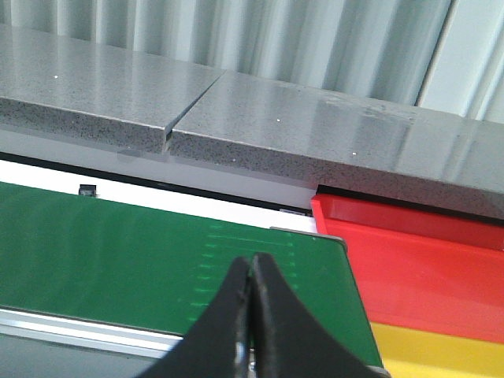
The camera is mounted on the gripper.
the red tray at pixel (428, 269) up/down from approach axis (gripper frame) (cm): 20.8 down
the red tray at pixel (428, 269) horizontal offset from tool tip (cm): 21.9 right
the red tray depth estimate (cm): 49.3
